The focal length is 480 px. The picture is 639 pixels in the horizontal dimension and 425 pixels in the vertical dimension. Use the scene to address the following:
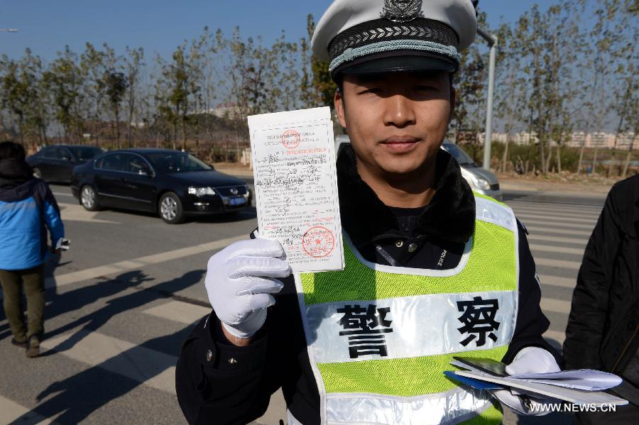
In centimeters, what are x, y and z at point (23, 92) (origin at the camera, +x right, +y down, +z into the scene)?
(-1760, -712, 2838)

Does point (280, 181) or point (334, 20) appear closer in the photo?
point (280, 181)

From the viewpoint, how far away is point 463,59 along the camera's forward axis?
2061 centimetres

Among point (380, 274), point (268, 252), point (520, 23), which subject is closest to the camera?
point (268, 252)

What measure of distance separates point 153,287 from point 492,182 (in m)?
7.54

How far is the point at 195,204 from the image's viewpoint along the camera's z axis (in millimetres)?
9336

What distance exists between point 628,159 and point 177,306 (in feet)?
69.6

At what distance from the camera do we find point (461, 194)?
1471mm

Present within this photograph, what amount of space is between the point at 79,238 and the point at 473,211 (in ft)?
27.4

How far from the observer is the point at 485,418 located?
1.34m

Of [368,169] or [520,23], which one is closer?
[368,169]

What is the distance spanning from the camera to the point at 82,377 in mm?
3555

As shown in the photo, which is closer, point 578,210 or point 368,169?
point 368,169

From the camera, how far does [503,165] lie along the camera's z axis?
891 inches

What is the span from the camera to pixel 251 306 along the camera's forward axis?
1.08 m

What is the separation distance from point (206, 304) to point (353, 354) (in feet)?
13.1

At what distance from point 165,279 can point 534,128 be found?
67.2 ft

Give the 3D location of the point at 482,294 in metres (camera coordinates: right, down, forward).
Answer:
(0.47, 0.24, 1.39)

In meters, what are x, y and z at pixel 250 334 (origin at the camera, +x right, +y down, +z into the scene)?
(-0.16, 0.29, 1.13)

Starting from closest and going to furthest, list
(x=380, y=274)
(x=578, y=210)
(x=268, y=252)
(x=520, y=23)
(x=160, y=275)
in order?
(x=268, y=252) → (x=380, y=274) → (x=160, y=275) → (x=578, y=210) → (x=520, y=23)

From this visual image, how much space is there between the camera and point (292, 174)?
3.79 feet

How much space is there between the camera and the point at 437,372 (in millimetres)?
1300

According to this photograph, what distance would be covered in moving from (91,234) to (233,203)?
8.70 feet
